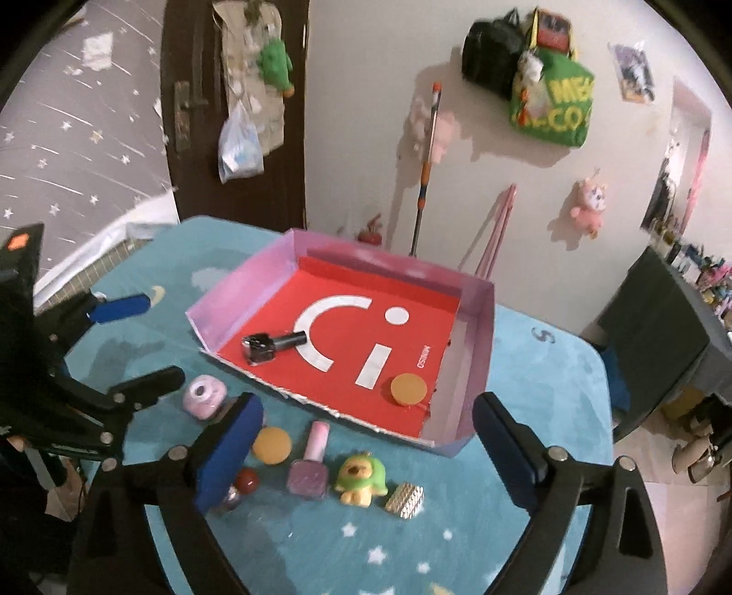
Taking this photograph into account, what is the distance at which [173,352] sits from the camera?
31.2 centimetres

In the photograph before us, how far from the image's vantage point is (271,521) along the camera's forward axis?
190 millimetres

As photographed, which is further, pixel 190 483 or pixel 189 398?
pixel 189 398

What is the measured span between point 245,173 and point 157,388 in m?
1.04

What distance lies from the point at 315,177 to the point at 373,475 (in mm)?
1517

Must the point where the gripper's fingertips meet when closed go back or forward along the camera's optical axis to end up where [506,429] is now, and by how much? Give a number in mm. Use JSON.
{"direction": "back", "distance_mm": 49}

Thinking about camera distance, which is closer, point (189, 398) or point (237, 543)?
point (237, 543)

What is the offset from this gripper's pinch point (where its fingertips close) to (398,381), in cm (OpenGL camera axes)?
(3.2, -3.1, -15.8)

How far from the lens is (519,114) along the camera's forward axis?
694 millimetres

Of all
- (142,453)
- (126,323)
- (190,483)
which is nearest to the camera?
(190,483)

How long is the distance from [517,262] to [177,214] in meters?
1.46

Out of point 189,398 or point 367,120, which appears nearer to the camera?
point 189,398

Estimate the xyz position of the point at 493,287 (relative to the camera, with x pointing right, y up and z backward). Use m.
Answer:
(0.165, 0.039, -0.339)

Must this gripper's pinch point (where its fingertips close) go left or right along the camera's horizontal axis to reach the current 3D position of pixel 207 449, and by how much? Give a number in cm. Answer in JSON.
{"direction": "left", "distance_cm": 5.0}

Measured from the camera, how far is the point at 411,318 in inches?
14.90

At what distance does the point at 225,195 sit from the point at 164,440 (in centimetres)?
102.3

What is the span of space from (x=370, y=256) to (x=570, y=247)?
1179 mm

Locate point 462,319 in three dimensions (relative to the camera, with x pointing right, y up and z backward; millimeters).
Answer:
(138, -2, -388)

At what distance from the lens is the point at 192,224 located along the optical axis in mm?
588

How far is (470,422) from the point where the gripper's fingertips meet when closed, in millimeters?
138

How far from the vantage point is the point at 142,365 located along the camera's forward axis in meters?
0.29

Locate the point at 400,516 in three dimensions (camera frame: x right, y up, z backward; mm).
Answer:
(28, -162, -186)

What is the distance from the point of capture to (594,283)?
1072 millimetres

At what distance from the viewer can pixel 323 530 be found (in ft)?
0.62

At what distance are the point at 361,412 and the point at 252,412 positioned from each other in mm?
191

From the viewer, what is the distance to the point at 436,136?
3.081ft

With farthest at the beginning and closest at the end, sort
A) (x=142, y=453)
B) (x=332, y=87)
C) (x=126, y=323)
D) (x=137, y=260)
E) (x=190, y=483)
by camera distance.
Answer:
(x=332, y=87) > (x=137, y=260) > (x=126, y=323) > (x=142, y=453) > (x=190, y=483)
